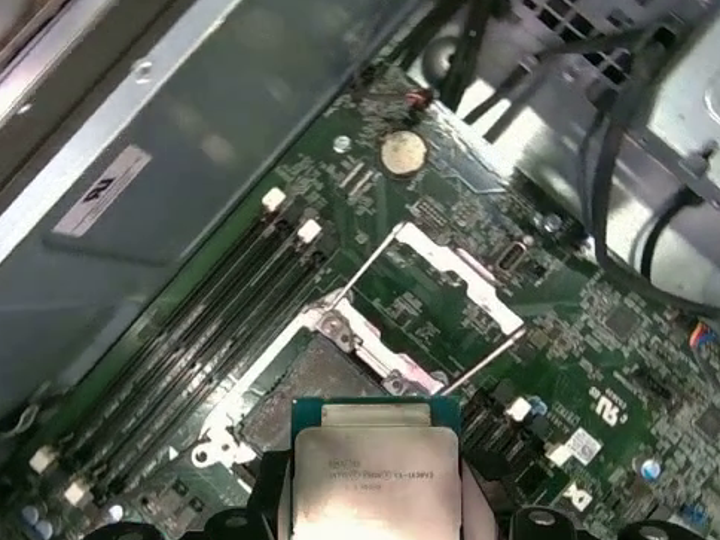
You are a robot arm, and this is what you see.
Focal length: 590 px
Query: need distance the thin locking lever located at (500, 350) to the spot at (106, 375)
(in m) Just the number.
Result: 0.175
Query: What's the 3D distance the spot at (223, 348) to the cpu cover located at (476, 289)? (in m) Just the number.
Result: 0.115
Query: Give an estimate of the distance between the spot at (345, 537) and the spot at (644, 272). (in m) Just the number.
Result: 0.190
